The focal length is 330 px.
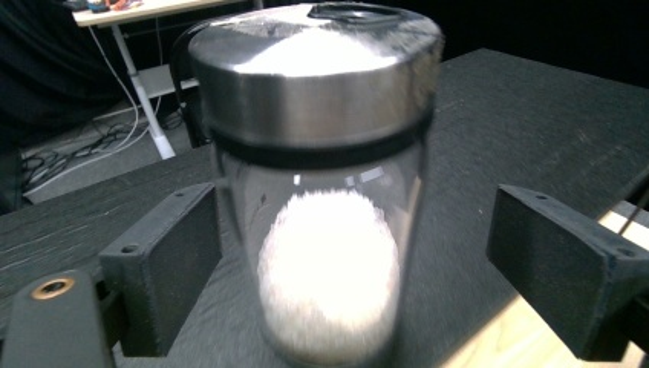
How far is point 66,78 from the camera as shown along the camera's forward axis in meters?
1.705

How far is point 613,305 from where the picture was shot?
0.064 m

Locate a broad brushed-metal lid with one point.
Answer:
(314, 75)

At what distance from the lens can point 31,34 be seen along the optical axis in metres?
1.548

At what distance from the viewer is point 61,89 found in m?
1.676

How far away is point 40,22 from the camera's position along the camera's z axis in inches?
62.21

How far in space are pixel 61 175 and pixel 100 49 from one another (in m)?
0.677

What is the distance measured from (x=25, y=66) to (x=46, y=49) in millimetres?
125

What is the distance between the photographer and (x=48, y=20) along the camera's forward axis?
5.201 ft

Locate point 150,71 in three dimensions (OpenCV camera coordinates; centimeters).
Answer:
(-85.1, -55.4, 162.8)

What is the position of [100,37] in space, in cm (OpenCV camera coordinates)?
(-113.1, -74.0, 166.7)

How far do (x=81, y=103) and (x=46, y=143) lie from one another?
32.5 cm

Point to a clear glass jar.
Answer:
(322, 230)

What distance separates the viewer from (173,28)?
1.673 m

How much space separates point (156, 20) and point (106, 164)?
78.9 centimetres

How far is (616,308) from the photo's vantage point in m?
0.065
